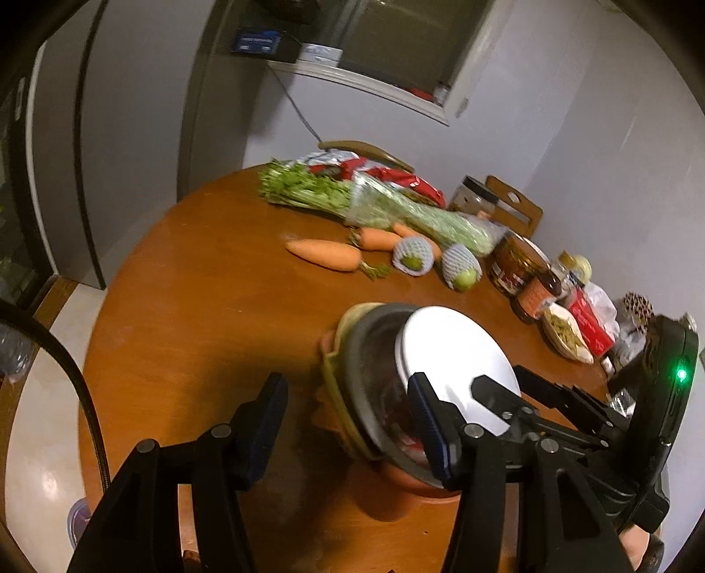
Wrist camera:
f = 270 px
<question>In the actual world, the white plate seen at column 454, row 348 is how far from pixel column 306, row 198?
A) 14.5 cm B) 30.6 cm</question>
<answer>B</answer>
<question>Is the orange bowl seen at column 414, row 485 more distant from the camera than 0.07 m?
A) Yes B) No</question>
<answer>A</answer>
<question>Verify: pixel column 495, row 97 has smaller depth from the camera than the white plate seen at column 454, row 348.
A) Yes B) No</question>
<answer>B</answer>
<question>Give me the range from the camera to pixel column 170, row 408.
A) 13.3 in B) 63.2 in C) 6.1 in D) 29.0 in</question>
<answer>C</answer>
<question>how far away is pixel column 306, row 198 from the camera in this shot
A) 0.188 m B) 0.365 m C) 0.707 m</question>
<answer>B</answer>
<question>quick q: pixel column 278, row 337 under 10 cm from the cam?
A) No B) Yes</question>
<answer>A</answer>
